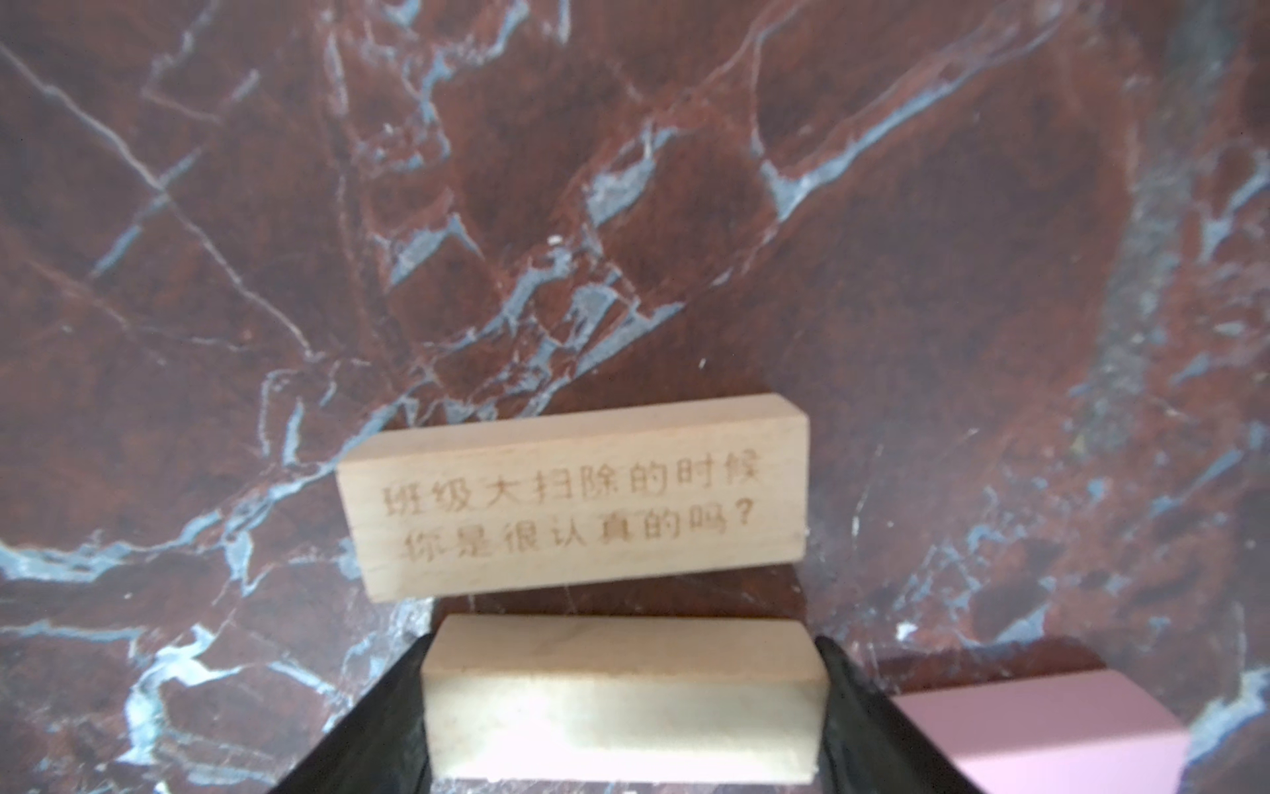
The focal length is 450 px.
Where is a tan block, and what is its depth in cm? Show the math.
Position in the image: (619, 715)
Edges: (423, 697), (825, 702)
Size in the image = √((825 - 423)² + (702 - 697)²) = 402 px
True size ≈ 7.3 cm
Depth = focal length · true size / size in the image = 450 · 7.3 / 402 = 8.2 cm
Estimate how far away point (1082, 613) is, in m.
0.10
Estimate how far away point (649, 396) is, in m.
0.08
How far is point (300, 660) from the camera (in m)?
0.10
